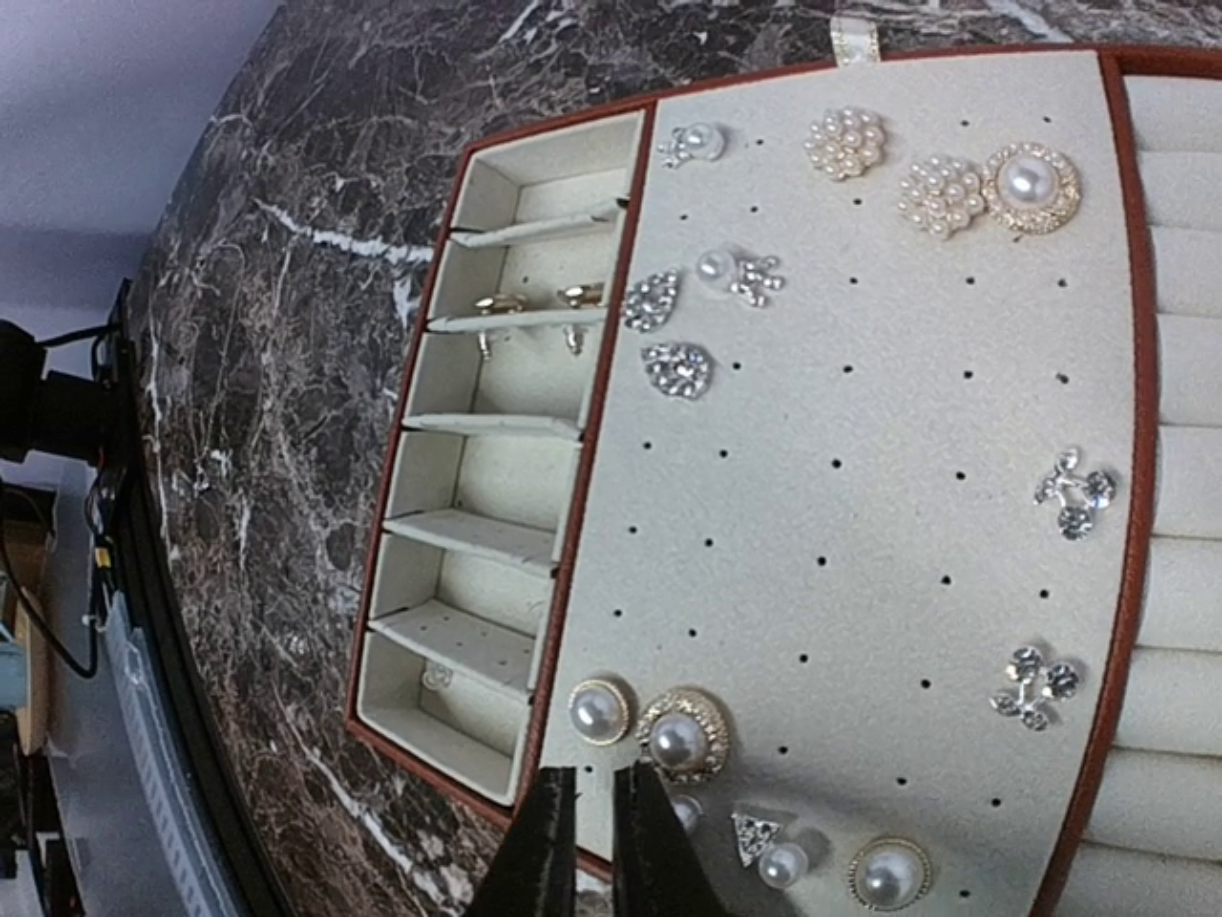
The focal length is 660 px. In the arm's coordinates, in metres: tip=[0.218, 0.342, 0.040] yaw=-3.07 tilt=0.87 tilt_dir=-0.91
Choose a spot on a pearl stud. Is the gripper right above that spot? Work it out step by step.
Pearl stud: pixel (600, 711)
Going straight down, the gripper lands at: (627, 780)
Gap right in the picture ≈ -0.004 m
Gap up in the picture ≈ 0.012 m
Picture right, in the arm's axes = (cos(yaw), sin(yaw)) = (cos(-3.07), sin(-3.07)) = (-0.997, -0.072)
Picture up, in the arm's axes = (-sin(yaw), cos(yaw)) = (0.072, -0.997)
Move = gap right · picture right + gap up · picture up = -0.004 · (-0.997, -0.072) + 0.012 · (0.072, -0.997) = (0.005, -0.012) m
Goal = tip + move = (0.218, 0.342) + (0.005, -0.012) = (0.223, 0.330) m
Distance to move = √(0.005² + (-0.012)²) = 0.013 m
Lined up (within 0.02 m)? 0.013 < 0.02, so yes
